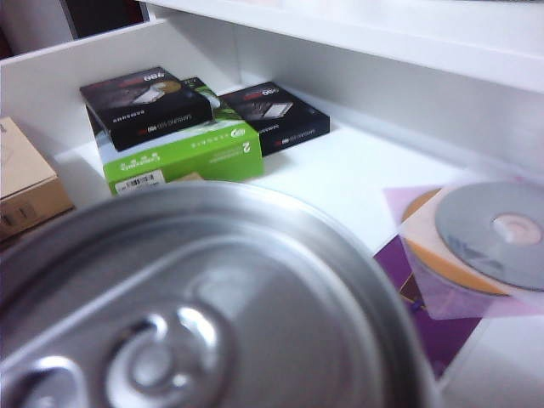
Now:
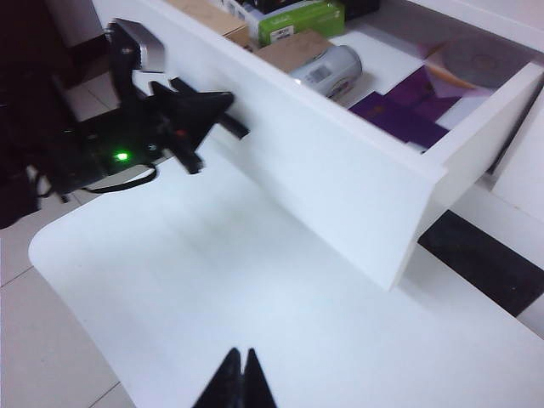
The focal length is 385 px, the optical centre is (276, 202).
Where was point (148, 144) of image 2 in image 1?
moved
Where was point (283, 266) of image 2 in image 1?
out of view
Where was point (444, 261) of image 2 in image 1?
out of view
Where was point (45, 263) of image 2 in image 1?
out of view
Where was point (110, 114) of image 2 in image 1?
moved
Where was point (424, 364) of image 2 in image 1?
out of view
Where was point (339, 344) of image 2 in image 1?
out of view
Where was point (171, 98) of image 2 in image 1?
out of view
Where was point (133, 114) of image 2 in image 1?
out of view
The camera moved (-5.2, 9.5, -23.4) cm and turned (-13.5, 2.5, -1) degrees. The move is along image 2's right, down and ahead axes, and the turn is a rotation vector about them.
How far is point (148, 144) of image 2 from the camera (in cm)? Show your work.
Match in image 1: it moved, so can't triangulate
Estimated depth ≈ 38.0 cm
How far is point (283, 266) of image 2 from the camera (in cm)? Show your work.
Match in image 1: out of view, so can't triangulate
Estimated depth ≈ 58.3 cm
